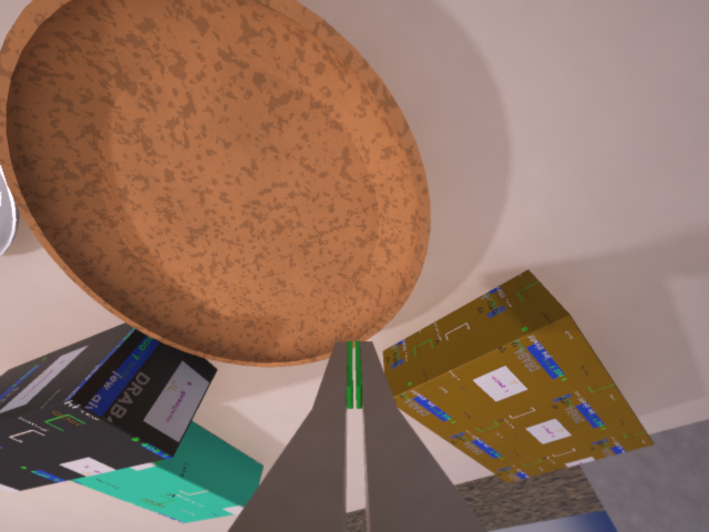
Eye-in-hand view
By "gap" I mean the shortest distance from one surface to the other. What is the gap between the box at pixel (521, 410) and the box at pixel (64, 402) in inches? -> 5
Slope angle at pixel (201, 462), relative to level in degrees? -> 90
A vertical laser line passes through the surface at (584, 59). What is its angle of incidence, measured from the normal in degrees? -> 0
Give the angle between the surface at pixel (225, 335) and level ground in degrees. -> 39
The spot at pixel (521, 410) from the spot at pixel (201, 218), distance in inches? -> 9
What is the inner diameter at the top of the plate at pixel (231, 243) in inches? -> 7
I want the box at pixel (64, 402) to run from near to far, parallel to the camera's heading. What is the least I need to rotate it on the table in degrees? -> 64
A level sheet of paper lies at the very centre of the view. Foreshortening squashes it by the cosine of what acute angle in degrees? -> 33
